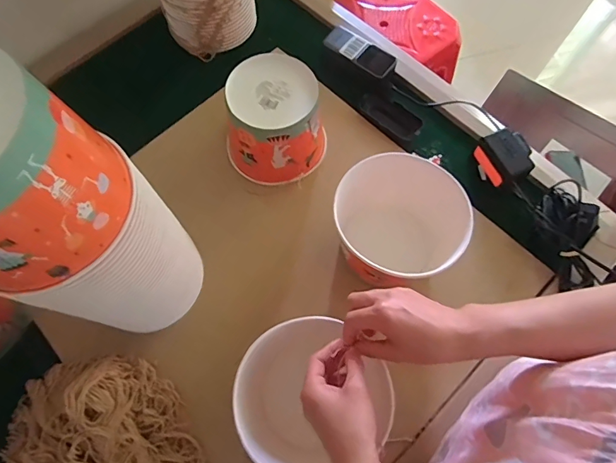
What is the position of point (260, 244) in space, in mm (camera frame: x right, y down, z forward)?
(-77, 20, 689)

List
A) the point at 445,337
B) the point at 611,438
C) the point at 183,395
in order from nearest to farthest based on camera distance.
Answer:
the point at 611,438
the point at 445,337
the point at 183,395

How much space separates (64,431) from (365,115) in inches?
24.59

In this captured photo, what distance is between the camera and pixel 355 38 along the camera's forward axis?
0.733 meters

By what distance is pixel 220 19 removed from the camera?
28.14 inches

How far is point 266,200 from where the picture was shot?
2.255 ft

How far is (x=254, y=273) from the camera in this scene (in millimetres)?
681

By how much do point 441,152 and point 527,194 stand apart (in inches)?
5.93

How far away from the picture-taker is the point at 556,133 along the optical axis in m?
1.150

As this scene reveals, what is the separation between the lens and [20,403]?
566mm

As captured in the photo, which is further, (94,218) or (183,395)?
(183,395)

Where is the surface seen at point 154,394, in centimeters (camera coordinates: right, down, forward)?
(-20.3, 21.4, 56.0)

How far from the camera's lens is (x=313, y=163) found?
2.203ft

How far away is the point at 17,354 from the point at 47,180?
1.527 feet

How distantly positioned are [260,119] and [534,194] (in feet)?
1.378

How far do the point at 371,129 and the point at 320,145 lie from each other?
4.67 inches

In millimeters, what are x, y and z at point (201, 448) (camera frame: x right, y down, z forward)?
(-137, 278, 552)

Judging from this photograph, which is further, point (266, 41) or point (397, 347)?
point (266, 41)

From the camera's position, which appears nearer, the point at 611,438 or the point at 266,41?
the point at 611,438

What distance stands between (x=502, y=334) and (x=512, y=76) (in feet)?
3.152

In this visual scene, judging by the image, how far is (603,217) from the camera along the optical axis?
663 mm

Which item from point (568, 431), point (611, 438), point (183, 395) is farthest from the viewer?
point (183, 395)

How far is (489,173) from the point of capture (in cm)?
66.1
